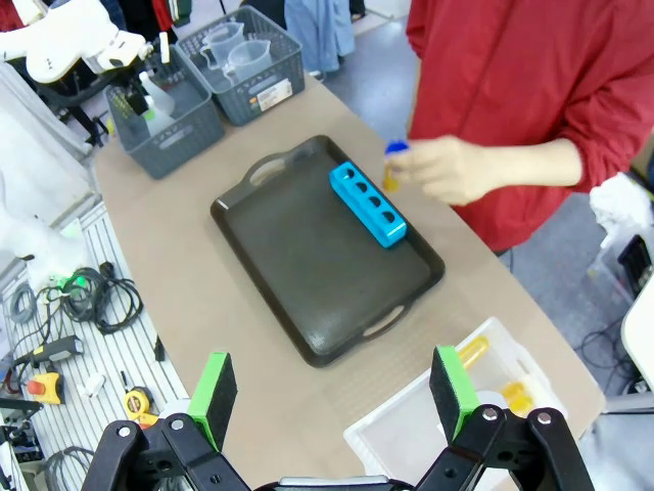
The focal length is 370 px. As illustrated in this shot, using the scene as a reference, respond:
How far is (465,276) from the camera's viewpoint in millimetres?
631

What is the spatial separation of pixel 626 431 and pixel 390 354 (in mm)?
1369

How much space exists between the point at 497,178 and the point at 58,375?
3.424 feet

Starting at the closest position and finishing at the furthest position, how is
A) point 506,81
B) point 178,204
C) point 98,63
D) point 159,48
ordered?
point 506,81
point 98,63
point 159,48
point 178,204

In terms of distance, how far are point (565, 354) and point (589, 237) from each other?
4.342ft

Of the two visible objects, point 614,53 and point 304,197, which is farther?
point 304,197

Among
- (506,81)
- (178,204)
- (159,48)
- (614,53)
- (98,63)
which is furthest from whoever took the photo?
(178,204)

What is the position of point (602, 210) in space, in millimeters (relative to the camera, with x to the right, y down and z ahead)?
(1320, -204, 1439)

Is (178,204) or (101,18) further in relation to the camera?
(178,204)

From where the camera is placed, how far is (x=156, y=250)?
2.377 ft

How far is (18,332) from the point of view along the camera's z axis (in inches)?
32.75

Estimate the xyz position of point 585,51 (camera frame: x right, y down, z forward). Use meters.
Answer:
(0.342, -0.267, 0.357)

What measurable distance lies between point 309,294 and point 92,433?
66.9 cm

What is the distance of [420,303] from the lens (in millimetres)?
624

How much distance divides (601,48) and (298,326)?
2.111ft

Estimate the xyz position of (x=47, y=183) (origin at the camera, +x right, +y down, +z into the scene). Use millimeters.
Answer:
(-1553, -382, 1622)

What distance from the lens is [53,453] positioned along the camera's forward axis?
696 millimetres

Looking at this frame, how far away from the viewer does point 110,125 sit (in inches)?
70.60

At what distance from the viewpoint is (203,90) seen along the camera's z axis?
30.19 inches

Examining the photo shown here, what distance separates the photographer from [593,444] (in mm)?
1090

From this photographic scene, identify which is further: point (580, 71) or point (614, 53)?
point (580, 71)

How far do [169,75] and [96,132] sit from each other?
5.024 ft

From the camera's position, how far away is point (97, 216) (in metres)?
0.951
